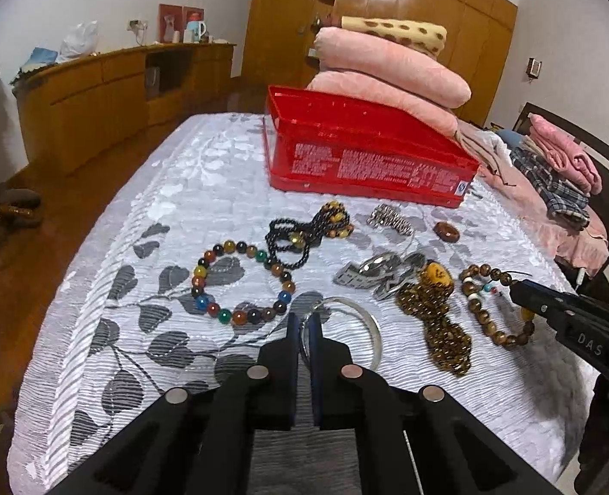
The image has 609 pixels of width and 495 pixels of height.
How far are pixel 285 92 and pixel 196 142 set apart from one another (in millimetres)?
168

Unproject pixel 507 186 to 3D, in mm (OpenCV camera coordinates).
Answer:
(759, -233, 753)

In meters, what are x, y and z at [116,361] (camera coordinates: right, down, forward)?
(-0.096, 0.057, 0.100)

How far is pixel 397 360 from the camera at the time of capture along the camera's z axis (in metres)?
0.133

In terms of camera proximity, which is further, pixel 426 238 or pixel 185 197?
pixel 426 238

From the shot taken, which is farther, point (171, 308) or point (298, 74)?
point (298, 74)

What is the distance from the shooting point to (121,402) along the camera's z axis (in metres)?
0.086

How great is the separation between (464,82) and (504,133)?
1.374m

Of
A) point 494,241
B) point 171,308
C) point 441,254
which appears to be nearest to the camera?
point 171,308

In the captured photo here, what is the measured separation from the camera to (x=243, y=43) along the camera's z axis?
2.975 meters

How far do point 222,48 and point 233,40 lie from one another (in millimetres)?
1232

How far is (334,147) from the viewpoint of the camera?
0.220m

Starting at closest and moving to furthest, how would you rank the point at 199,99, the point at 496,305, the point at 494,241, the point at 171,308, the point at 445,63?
1. the point at 171,308
2. the point at 496,305
3. the point at 494,241
4. the point at 199,99
5. the point at 445,63

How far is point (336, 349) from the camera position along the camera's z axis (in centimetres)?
9.0

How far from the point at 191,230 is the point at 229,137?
0.660 ft

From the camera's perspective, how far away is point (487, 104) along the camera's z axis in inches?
97.39

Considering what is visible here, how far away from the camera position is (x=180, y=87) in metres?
1.754

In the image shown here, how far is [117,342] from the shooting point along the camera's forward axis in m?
0.107

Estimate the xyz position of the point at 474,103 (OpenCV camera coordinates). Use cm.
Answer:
(221.1, -188.3, 253.4)

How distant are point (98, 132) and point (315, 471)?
5.595ft

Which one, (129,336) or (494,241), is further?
(494,241)

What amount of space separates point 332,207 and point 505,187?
3.039 ft

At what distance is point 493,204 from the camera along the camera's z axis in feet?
1.138
